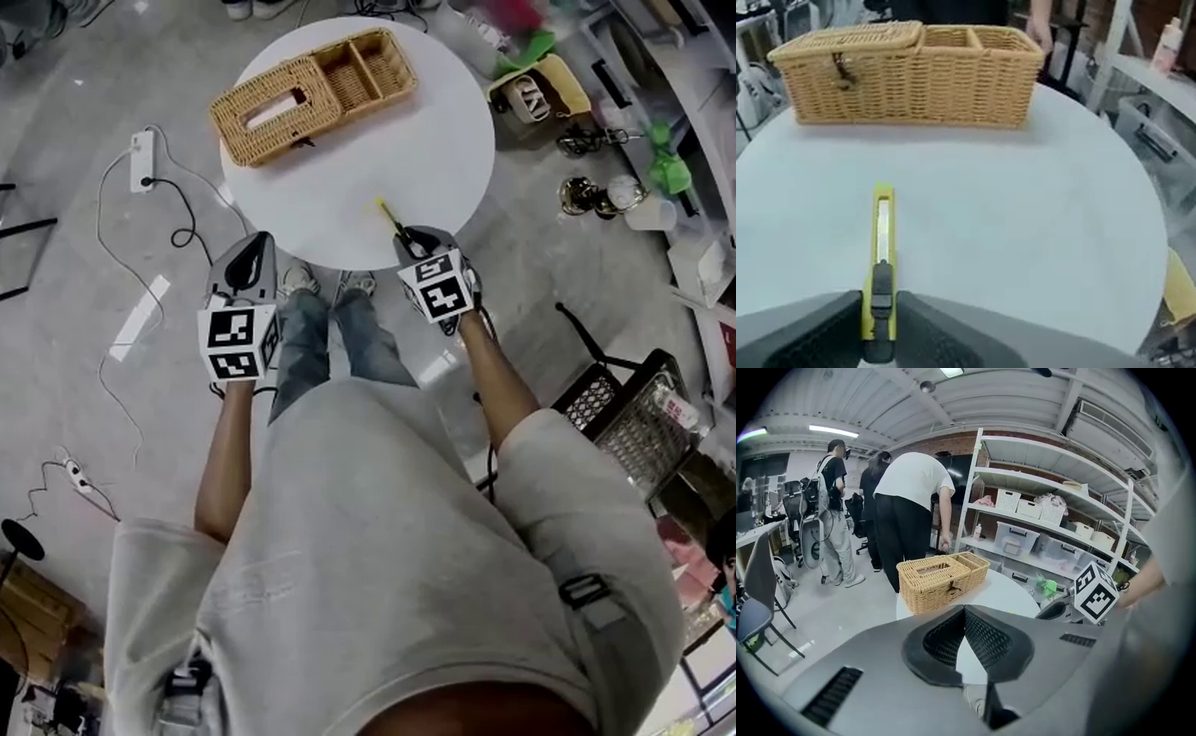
farther one between the spot at pixel (963, 270) and the spot at pixel (881, 115) - The spot at pixel (881, 115)
camera range gap the spot at pixel (814, 19) over the spot at pixel (937, 270) - 0.807m
camera-to-spot at pixel (917, 146) distance - 0.252m
3D dist the spot at pixel (937, 270) to the spot at pixel (917, 146) - 0.141m
camera-to-spot at pixel (1052, 144) distance - 0.279m
the spot at pixel (983, 118) depth estimate - 0.284m
